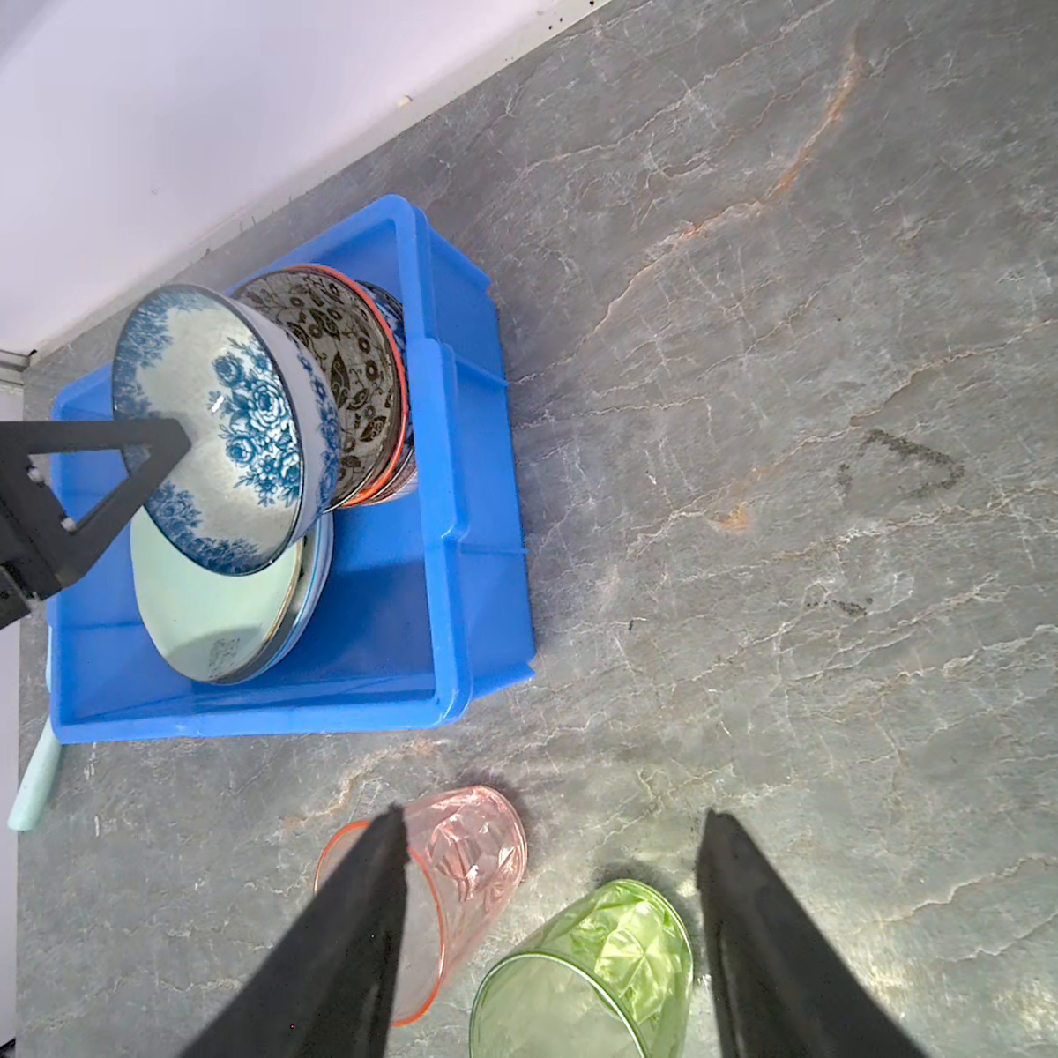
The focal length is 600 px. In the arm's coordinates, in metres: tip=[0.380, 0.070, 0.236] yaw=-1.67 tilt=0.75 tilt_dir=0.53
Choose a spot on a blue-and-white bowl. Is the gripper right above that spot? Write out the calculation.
Blue-and-white bowl: pixel (210, 365)
Going straight down, the gripper lands at: (766, 668)
Offset right in the image ≈ -0.233 m
Offset up in the image ≈ 0.141 m
Image right, in the arm's axes = (cos(yaw), sin(yaw)) = (cos(-1.67), sin(-1.67)) = (-0.099, -0.995)
Image up, in the arm's axes = (-sin(yaw), cos(yaw)) = (0.995, -0.099)
Move = offset right * image right + offset up * image up = -0.233 * (-0.099, -0.995) + 0.141 * (0.995, -0.099) = (0.163, 0.218) m
Target = tip + move = (0.380, 0.070) + (0.163, 0.218) = (0.543, 0.288) m
Length of the move = sqrt(0.163^2 + 0.218^2) = 0.272 m
Lined up (within 0.02 m)? 0.272 >= 0.02, so no
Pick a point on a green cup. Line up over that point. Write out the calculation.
Green cup: pixel (585, 994)
Going straight down, the gripper lands at: (766, 668)
Offset right in the image ≈ -0.059 m
Offset up in the image ≈ -0.108 m
Image right, in the arm's axes = (cos(yaw), sin(yaw)) = (cos(-1.67), sin(-1.67)) = (-0.099, -0.995)
Image up, in the arm's axes = (-sin(yaw), cos(yaw)) = (0.995, -0.099)
Move = offset right * image right + offset up * image up = -0.059 * (-0.099, -0.995) + (-0.108) * (0.995, -0.099) = (-0.102, 0.069) m
Target = tip + move = (0.380, 0.070) + (-0.102, 0.069) = (0.278, 0.139) m
Length of the move = sqrt((-0.102)^2 + 0.069^2) = 0.123 m
Already lined up (within 0.02 m)? 0.123 >= 0.02, so no
